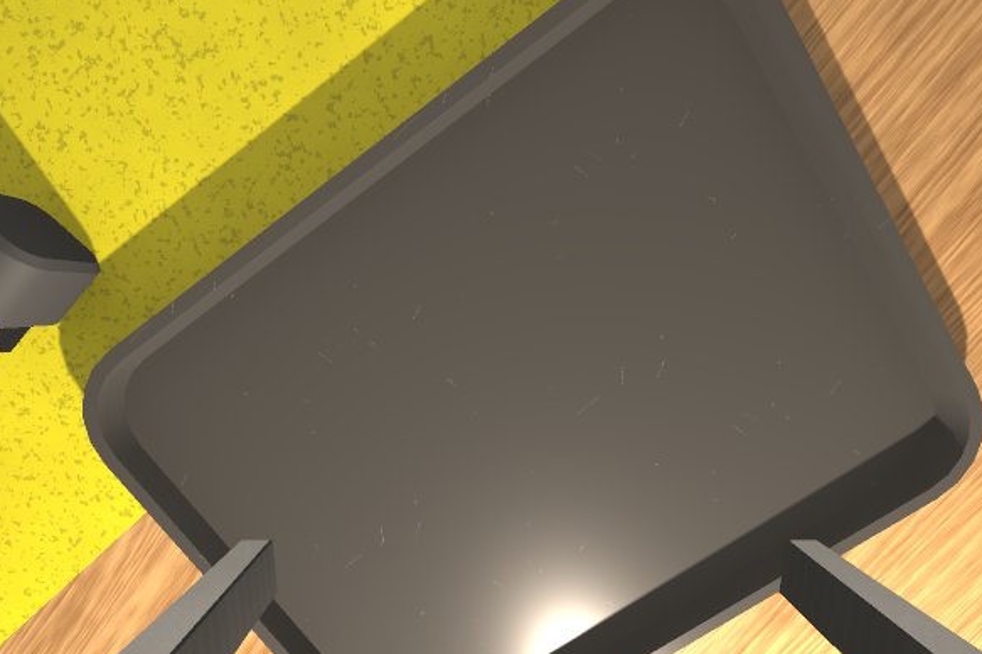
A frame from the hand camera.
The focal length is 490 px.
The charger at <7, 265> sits 7.8 in from the gripper's fingertips.
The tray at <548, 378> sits 4.6 in from the gripper's fingertips.
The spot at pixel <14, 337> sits 8.9 in from the gripper's fingertips.
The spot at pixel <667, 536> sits 5.7 in from the gripper's fingertips.
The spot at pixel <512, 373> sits 4.6 in from the gripper's fingertips.
